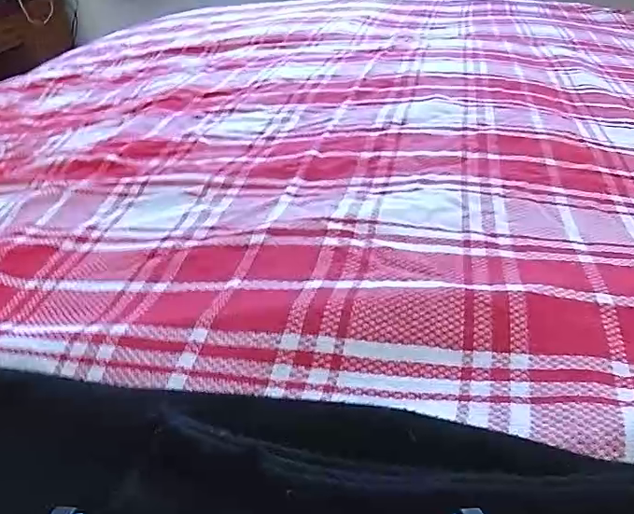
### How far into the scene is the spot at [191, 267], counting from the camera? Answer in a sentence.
From where the picture was taken, the spot at [191, 267] is about 28.5 cm away.

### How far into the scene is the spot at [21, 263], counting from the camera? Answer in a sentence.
From where the picture was taken, the spot at [21, 263] is about 31.3 cm away.

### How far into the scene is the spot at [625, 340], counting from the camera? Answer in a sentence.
From where the picture was taken, the spot at [625, 340] is about 19.8 cm away.

